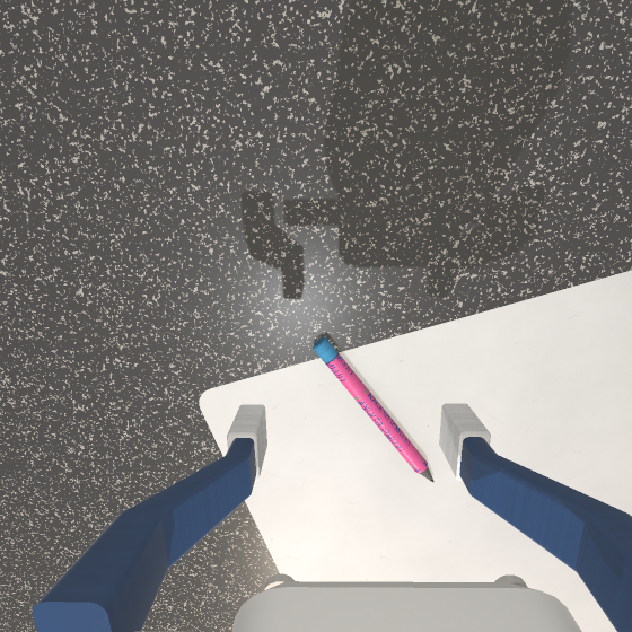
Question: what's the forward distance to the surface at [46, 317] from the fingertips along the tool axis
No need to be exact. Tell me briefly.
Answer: 10cm more.

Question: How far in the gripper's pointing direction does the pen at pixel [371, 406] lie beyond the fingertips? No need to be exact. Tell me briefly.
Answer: About 9cm.

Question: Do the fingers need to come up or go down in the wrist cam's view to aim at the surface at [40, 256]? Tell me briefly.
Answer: Up, as the camera sees it.

